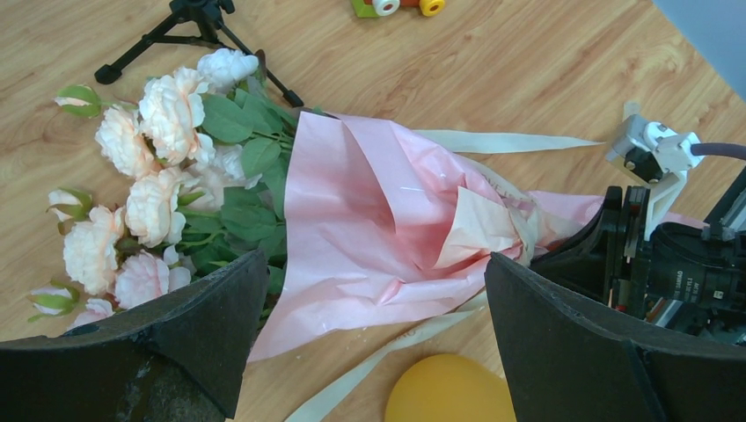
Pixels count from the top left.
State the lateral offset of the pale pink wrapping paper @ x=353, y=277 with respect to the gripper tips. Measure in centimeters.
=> 1.9 centimeters left
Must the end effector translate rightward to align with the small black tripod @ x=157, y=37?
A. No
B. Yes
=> A
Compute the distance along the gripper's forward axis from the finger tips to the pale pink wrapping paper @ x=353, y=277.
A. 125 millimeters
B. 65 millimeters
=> B
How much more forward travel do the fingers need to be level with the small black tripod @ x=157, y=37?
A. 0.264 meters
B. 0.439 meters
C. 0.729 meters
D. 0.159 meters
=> A
